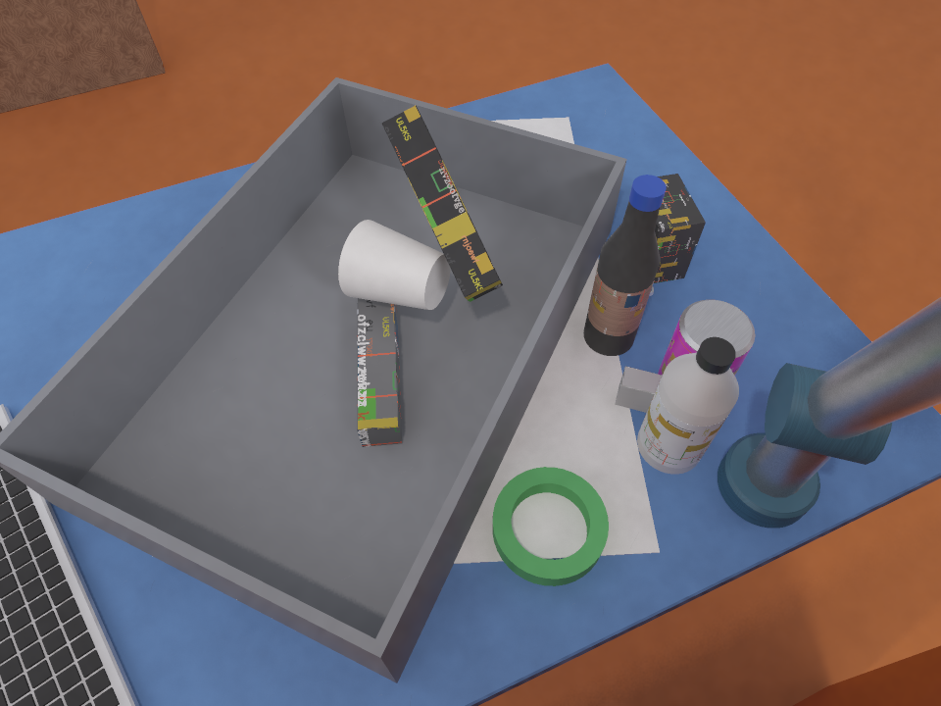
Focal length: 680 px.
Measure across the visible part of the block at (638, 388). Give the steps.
Physical size: about 4.5 cm
Edge pixels: (633, 409), (643, 371)
Size in pixels = sqrt((643 - 633)^2 + (409 - 371)^2) = 39 px
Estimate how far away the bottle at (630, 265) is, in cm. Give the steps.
Physical size: about 5.7 cm
Edge pixels: (600, 256), (655, 273)
Size in pixels = sqrt((655 - 600)^2 + (273 - 256)^2) = 58 px
Distance = focal length * physical size / size in pixels = 680 * 5.7 / 58 = 66.8 cm
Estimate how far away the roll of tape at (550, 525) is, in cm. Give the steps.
Physical size: about 11.4 cm
Edge pixels: (550, 467), (550, 585)
Size in pixels = 585 - 467 = 118 px
Distance = focal length * physical size / size in pixels = 680 * 11.4 / 118 = 65.7 cm
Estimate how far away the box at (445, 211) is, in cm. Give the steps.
Physical size: about 20.7 cm
Edge pixels: (398, 114), (485, 294)
Size in pixels = sqrt((485 - 398)^2 + (294 - 114)^2) = 200 px
Distance = focal length * physical size / size in pixels = 680 * 20.7 / 200 = 70.4 cm
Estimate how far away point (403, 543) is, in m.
0.662
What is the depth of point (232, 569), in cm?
53.3
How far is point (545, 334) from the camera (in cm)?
68.8
